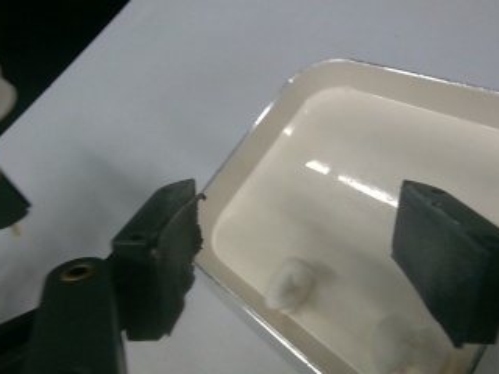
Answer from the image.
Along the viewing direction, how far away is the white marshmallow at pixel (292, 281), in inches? 6.2 in
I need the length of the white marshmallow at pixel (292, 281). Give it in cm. 2.5 cm
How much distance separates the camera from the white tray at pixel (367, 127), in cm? 19.9 cm
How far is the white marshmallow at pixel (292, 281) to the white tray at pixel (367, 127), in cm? 10.1 cm
